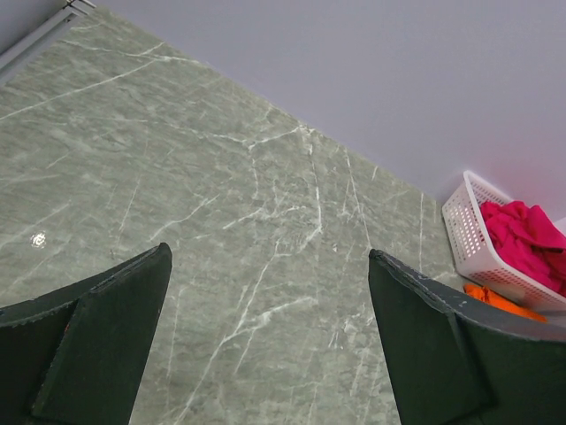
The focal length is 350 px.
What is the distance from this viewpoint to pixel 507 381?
0.058 meters

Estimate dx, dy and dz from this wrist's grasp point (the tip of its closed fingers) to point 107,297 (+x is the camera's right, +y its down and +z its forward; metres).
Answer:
(-0.043, 0.005, -0.052)

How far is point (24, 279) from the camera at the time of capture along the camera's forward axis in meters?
0.322

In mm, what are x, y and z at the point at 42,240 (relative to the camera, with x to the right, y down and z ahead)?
(-242, 26, 347)

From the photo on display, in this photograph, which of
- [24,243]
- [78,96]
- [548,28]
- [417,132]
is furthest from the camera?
[417,132]

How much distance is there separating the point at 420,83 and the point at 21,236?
0.665 metres

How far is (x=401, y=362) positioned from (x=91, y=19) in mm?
671

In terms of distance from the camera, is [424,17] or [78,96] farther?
[424,17]

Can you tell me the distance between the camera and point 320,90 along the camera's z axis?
2.233ft

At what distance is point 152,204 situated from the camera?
436 mm

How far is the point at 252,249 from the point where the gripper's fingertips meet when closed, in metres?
0.335

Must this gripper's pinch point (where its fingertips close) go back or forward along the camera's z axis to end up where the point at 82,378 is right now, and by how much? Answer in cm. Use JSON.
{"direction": "back", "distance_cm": 6.4}

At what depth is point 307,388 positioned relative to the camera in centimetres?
41.5

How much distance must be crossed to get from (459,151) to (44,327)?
83.7 centimetres

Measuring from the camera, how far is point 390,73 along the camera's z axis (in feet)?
2.112

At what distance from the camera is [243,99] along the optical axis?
2.158ft

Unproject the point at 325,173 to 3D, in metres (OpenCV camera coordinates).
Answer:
(0.084, -0.079, 0.671)

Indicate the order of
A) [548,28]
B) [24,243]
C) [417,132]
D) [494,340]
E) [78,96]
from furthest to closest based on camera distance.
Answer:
[417,132]
[548,28]
[78,96]
[24,243]
[494,340]

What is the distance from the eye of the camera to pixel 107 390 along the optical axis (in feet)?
0.321

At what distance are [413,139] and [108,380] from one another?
2.493 feet

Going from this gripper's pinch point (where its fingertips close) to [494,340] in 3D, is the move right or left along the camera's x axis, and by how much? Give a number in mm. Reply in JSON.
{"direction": "right", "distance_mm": 44}

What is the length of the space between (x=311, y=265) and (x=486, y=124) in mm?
493

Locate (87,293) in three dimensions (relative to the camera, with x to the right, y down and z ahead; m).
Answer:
(-0.052, 0.021, 0.091)

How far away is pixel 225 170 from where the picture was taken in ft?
1.755

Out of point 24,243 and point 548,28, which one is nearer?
point 24,243

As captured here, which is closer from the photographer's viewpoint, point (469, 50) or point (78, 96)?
point (78, 96)

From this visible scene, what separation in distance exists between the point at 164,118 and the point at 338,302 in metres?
0.381
